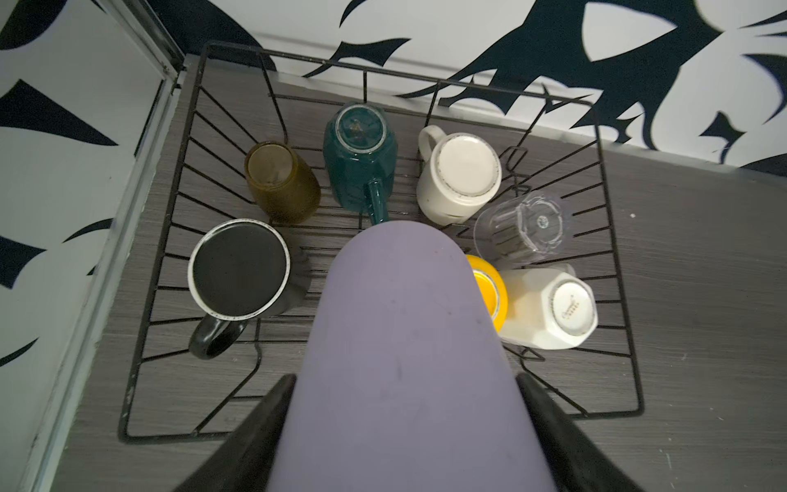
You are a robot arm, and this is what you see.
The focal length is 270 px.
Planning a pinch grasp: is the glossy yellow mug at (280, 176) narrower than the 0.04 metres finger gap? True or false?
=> False
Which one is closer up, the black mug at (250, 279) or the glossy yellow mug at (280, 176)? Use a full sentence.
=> Of the black mug at (250, 279) and the glossy yellow mug at (280, 176), the lower depth value goes to the black mug.
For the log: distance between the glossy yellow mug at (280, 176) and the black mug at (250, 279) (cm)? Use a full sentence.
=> The distance from the glossy yellow mug at (280, 176) to the black mug at (250, 279) is 9.8 centimetres.
